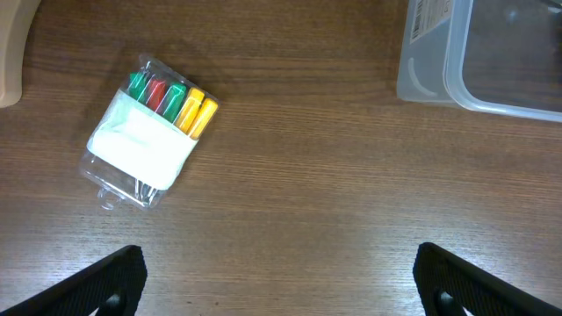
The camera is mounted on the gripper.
After exchanging the two side halves of this picture, would the right half contain the container at x=161, y=111?
Answer: yes
Panning which way, right or left, would be a mistake if you want the label at x=432, y=13 centred in the shot?
Answer: left
